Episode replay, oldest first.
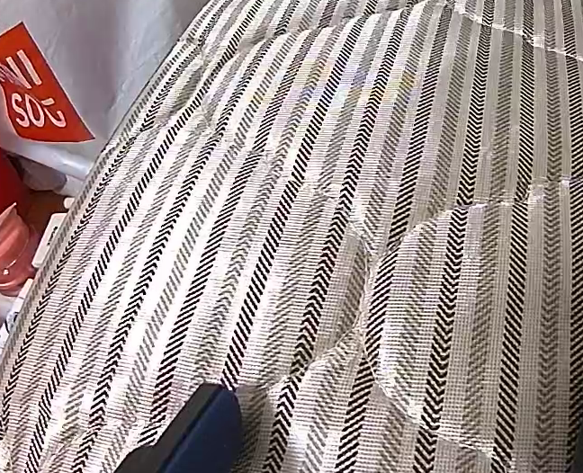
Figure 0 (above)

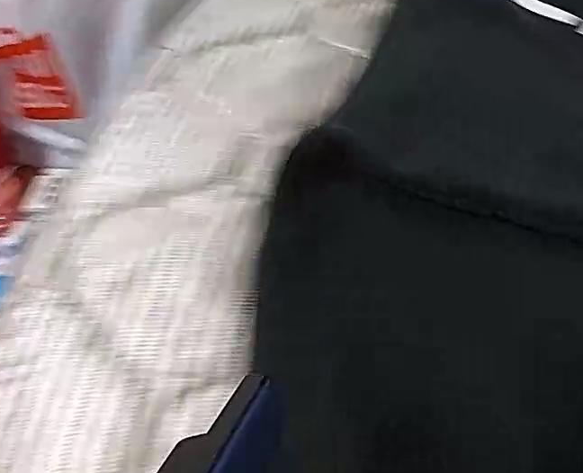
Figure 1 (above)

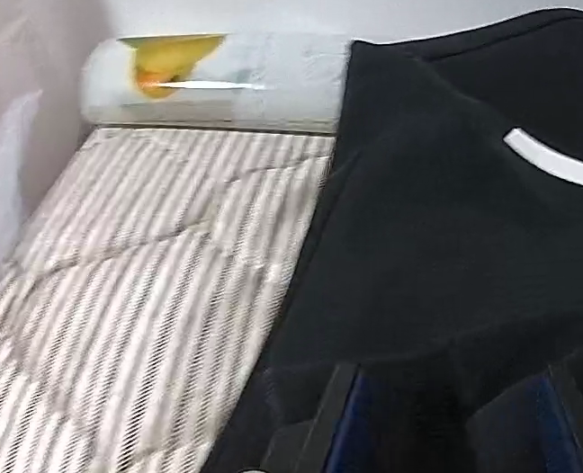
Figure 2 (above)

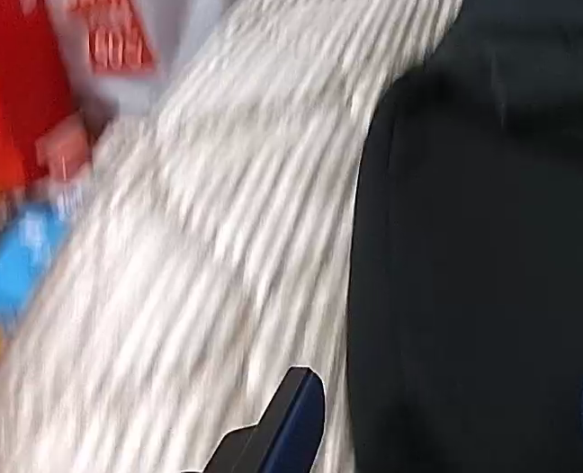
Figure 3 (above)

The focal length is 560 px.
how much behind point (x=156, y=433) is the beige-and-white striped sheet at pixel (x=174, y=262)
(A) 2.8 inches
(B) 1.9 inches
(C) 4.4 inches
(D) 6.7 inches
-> (B) 1.9 inches
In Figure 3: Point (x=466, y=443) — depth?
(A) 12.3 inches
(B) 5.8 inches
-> (B) 5.8 inches
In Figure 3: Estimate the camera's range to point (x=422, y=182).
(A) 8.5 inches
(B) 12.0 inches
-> (A) 8.5 inches
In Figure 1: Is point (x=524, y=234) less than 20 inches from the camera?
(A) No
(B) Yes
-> (B) Yes
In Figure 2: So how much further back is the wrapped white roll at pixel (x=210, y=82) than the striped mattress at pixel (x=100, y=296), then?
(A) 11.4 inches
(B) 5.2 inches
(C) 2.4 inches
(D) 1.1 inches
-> (C) 2.4 inches
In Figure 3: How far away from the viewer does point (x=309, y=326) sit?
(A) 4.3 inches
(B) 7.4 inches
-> (B) 7.4 inches
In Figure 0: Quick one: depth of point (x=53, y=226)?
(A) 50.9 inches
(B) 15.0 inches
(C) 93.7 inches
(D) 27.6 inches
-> (B) 15.0 inches
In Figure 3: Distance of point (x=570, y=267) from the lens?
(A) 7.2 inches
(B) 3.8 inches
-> (A) 7.2 inches
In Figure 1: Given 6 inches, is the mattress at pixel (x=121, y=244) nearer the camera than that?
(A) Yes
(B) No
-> (B) No
